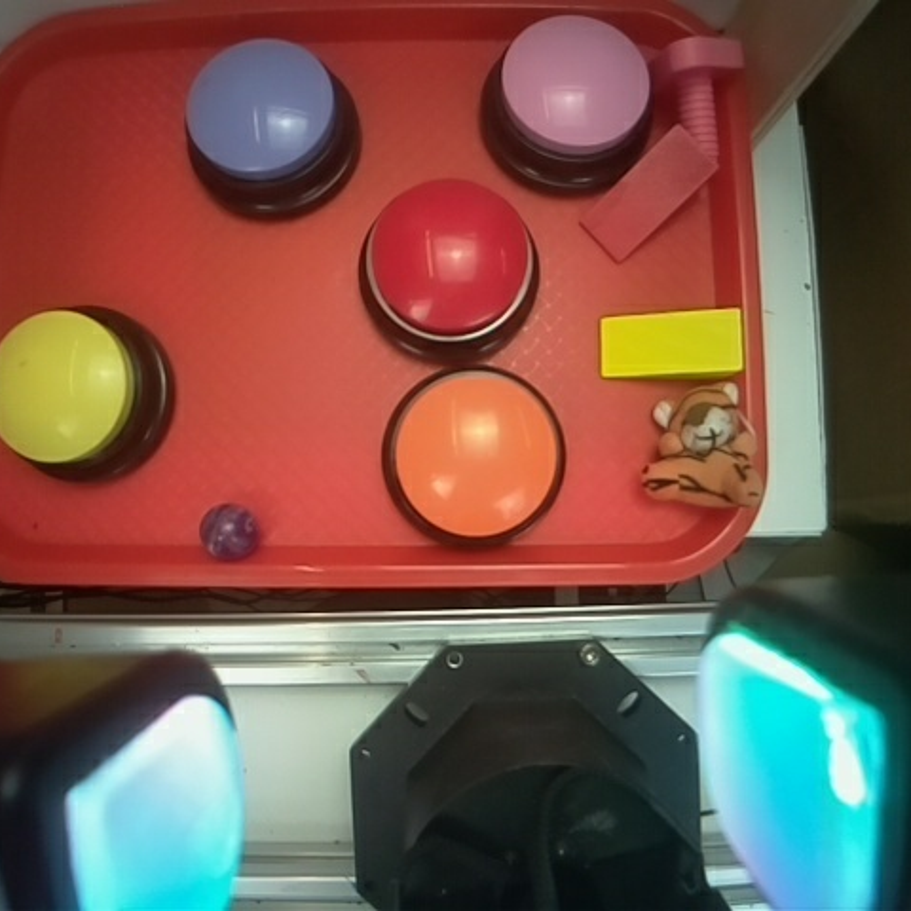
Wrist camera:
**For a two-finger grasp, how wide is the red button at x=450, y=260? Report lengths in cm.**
~8.1cm

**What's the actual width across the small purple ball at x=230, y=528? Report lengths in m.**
~0.026m

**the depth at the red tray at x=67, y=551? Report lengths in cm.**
~30.3cm

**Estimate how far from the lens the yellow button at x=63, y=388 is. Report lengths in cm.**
~27.4cm

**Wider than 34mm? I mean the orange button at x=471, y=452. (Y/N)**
Y

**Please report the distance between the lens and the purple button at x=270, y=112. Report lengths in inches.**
~11.3in

